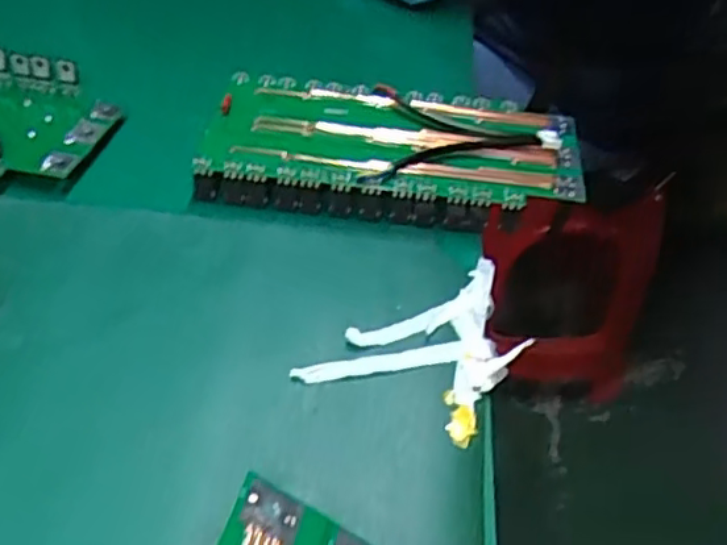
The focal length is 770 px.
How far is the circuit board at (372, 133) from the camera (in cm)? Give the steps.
Opposite edges: (203, 135), (583, 178)
Actual span ≈ 30.5 cm
Apparent span = √((583 - 203)² + (178 - 135)²) = 382 px
Depth = focal length × actual span / apparent span = 770 × 30.5 / 382 = 61.5 cm
